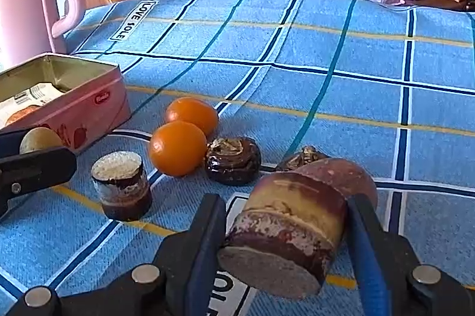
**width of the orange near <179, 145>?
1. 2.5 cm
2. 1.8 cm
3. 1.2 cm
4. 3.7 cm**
4.

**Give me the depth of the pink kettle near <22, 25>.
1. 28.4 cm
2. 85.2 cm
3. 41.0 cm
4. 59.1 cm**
3.

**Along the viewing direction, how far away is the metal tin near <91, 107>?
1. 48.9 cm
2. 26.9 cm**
2.

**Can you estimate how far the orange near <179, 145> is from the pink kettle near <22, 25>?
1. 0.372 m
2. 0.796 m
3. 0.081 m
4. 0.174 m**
1.

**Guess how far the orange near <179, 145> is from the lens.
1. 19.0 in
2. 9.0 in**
2.

